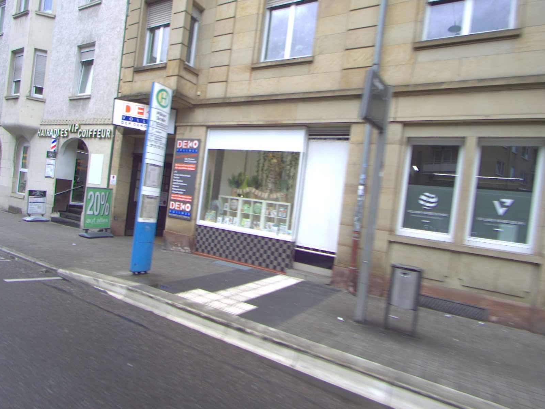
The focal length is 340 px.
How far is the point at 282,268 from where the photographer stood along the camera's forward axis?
7802 mm

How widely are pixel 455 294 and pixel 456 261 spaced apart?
0.57 m

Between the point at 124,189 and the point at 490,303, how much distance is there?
34.0ft

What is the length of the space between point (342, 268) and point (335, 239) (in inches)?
27.8

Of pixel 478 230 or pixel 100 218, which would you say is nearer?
pixel 478 230

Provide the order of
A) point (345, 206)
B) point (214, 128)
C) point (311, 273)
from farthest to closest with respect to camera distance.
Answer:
point (214, 128), point (311, 273), point (345, 206)

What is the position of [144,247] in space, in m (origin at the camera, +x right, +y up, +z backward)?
(-2.40, -0.79, -6.22)

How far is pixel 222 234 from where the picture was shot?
8699 millimetres

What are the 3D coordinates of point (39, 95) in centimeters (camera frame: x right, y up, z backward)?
(-948, 425, -1343)

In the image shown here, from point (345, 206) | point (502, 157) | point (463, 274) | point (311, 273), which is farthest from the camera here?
point (502, 157)

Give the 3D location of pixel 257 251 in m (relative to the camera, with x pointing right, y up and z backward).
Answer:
(-0.37, -1.10, -8.15)

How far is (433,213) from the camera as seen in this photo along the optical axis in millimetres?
6646

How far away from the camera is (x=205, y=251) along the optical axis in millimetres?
8968

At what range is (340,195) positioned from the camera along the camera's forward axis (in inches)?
295

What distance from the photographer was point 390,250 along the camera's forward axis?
21.9 ft

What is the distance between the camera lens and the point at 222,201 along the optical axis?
9.98 m

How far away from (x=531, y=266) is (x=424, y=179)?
5.65m

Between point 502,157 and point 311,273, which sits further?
point 502,157

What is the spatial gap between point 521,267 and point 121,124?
31.4 ft

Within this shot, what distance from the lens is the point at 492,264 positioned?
5869 mm

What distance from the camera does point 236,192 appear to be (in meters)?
9.70

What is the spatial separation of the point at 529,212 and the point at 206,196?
713 cm

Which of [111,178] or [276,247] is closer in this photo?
[276,247]
